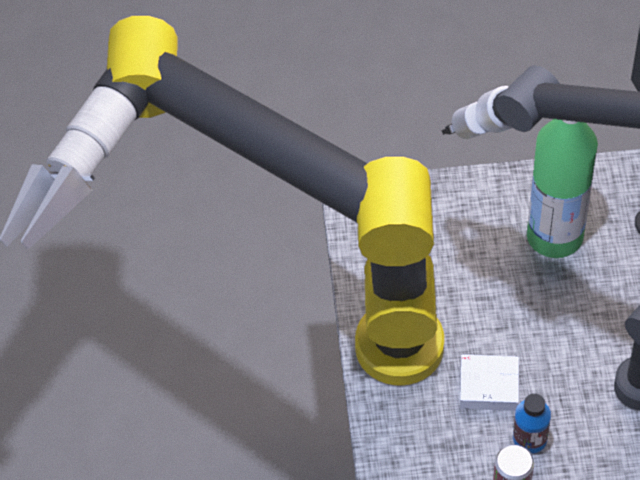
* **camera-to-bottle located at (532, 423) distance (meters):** 2.69
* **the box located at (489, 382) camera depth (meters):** 2.79
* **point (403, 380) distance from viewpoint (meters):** 2.81
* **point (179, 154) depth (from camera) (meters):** 3.95
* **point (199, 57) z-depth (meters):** 4.10
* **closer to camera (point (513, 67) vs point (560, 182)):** point (560, 182)
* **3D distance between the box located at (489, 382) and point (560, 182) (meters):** 0.31
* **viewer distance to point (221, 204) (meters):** 3.88
